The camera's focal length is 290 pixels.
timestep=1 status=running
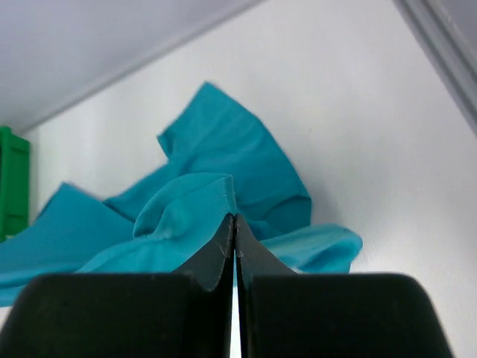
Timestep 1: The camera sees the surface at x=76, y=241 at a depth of 0.525 m.
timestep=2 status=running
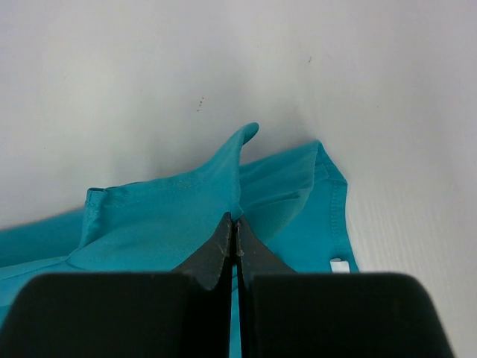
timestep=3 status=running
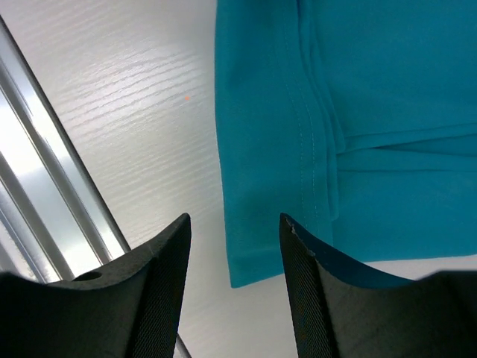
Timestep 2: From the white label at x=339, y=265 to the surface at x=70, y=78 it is 0.311 m.
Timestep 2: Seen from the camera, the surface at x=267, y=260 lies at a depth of 0.089 m.
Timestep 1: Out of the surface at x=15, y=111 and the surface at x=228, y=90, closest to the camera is the surface at x=228, y=90.
